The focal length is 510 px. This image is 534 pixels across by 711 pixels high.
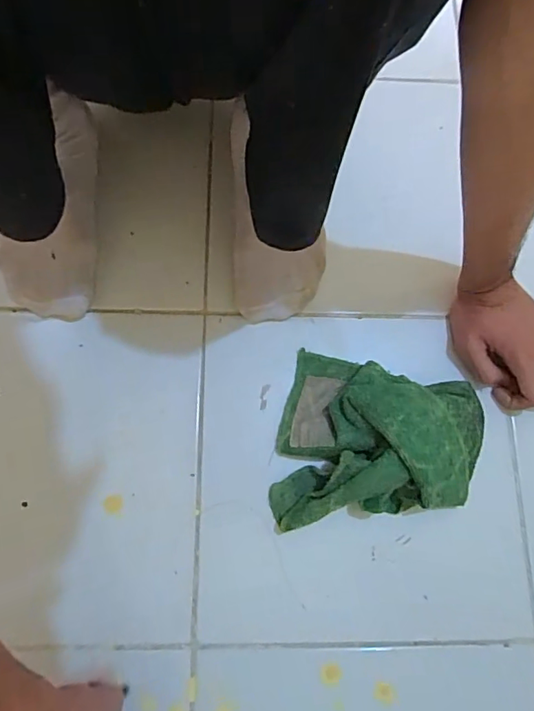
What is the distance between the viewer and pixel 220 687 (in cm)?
42.1

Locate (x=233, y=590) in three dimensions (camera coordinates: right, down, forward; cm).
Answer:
(-2.9, 20.3, 43.9)

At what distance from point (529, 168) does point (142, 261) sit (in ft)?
1.171

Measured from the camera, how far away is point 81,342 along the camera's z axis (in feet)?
1.626

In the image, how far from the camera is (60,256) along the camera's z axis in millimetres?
484

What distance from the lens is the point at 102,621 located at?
420mm

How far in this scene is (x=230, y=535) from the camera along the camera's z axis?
452 mm

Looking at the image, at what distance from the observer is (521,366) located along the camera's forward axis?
1.530 ft

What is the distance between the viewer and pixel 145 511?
1.488 feet

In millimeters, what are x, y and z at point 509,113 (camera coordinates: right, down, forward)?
(145, -145, 304)

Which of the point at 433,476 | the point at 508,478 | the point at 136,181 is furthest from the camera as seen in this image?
the point at 136,181

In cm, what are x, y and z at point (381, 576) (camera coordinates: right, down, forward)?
(10.2, 19.6, 45.1)

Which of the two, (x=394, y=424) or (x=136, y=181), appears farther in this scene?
(x=136, y=181)

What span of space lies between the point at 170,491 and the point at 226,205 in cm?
28.8

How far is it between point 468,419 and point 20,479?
406mm

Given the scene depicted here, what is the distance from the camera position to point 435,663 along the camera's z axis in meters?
0.431

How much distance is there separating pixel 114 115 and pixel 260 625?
50.2 cm

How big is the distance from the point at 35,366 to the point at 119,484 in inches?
5.54

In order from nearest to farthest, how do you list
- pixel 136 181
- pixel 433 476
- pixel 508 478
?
1. pixel 433 476
2. pixel 508 478
3. pixel 136 181

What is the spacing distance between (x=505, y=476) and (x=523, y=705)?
18.6cm

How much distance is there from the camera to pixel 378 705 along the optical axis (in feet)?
1.378
